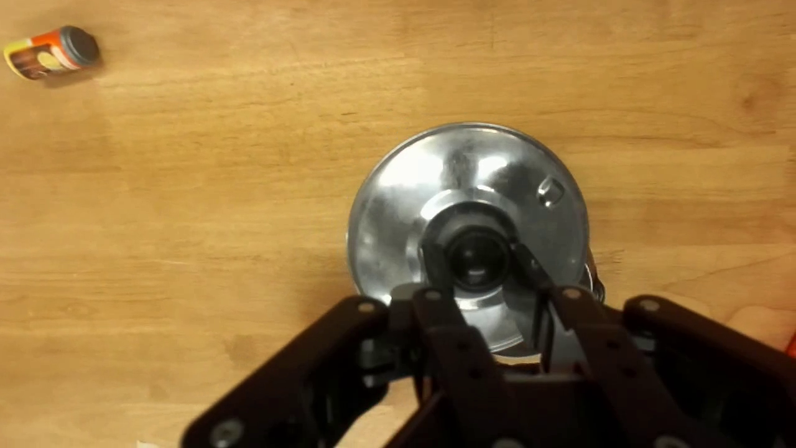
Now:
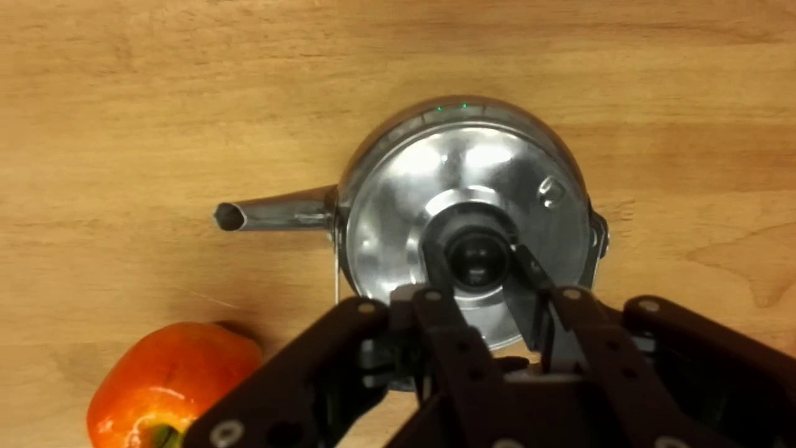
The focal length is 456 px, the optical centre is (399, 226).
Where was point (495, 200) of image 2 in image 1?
moved
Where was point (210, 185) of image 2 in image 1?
[333, 235]
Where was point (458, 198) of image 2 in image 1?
moved
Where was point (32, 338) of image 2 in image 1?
[210, 330]
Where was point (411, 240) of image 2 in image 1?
moved
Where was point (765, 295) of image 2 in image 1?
[720, 316]
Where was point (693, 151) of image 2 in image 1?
[665, 218]
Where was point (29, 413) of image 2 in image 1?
[204, 380]
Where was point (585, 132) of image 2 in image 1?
[589, 204]
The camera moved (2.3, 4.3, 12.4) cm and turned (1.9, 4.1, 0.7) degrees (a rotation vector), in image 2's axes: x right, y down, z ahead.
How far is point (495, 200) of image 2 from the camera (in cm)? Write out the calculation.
In image 1: it moved, so can't triangulate
Depth ≈ 16.8 cm
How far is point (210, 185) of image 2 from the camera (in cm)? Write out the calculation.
In image 1: (333, 235)
Lens distortion: small
Corrected for the turn = (333, 235) rotated by (-1.9, -4.1, -0.7) degrees = (299, 251)
Parallax in x = 299 - 210 = 89 px
Pixels from centre = 299 - 399 = -100 px
Depth = (focal length × move right - pixels from centre × move ahead) / parallax = (456 × 2.3 - (-100) × 12.4) / 89 = (1048.8 - (-1240)) / 89 = 2288.8 / 89 = 25.7 cm
